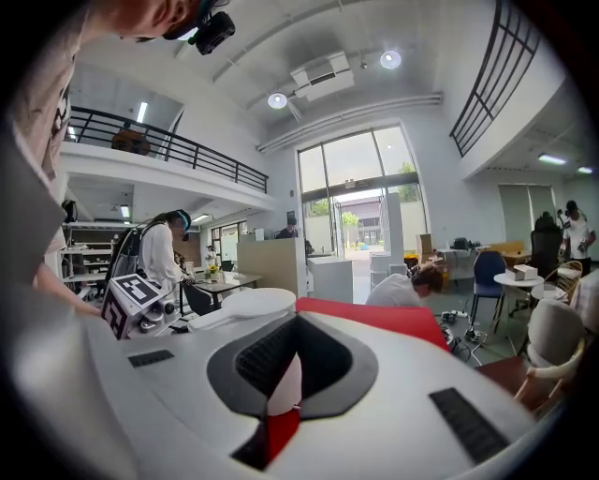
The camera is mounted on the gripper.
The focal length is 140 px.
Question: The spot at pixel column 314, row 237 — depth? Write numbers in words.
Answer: three hundred eighty-seven centimetres

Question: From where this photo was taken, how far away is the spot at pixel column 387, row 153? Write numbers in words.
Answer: two hundred ninety-seven centimetres

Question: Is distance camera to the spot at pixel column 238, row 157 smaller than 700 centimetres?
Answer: yes

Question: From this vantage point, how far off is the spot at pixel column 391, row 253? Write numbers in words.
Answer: two hundred twenty-two centimetres

